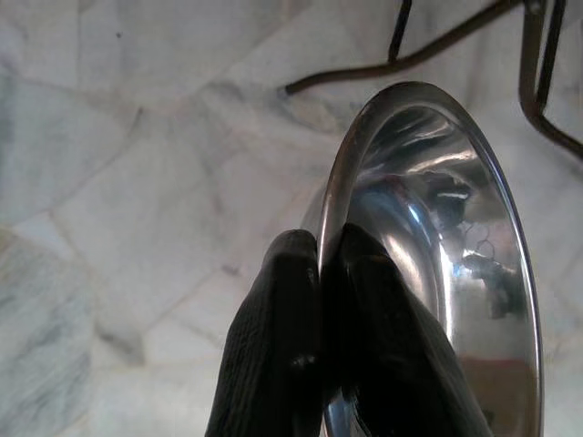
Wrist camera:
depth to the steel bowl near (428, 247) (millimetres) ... 199
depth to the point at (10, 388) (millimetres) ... 679
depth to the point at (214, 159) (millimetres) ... 778
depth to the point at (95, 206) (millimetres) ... 776
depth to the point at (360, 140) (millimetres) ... 99
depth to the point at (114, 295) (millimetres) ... 713
